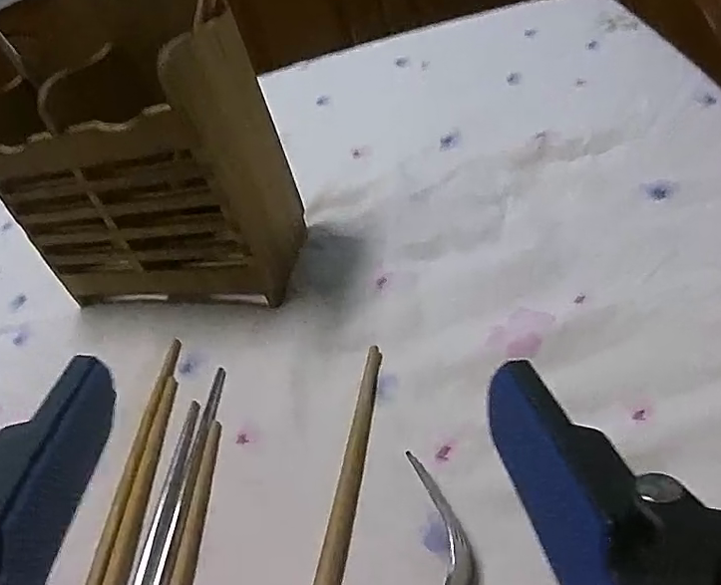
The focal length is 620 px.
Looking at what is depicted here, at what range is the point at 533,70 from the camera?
40.2cm

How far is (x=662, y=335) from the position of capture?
231mm

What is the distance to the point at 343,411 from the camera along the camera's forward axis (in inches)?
9.93

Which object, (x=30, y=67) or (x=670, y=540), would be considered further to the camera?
(x=30, y=67)

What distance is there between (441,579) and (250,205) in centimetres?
18.4

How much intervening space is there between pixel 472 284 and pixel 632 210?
91mm

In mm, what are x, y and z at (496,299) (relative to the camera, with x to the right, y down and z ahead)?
(61, 4, 272)

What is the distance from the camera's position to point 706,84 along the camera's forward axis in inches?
13.19

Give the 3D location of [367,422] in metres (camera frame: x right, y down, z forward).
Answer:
(0.003, 0.052, 0.244)

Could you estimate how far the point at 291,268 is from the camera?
324 millimetres

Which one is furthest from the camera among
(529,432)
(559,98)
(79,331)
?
(559,98)

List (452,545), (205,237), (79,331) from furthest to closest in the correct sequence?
1. (79,331)
2. (205,237)
3. (452,545)

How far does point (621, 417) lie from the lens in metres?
0.213

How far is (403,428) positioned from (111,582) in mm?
133

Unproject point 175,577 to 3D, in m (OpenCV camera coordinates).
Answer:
(-0.068, 0.113, 0.212)

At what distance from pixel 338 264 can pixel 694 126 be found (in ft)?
0.726

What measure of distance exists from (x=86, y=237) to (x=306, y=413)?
0.153 metres

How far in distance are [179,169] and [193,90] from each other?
3.7 cm

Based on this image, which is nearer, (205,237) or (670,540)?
(670,540)

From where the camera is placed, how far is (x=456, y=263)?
0.966 feet

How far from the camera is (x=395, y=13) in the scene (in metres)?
1.201

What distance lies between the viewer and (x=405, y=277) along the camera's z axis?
0.296m

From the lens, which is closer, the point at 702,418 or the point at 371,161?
the point at 702,418
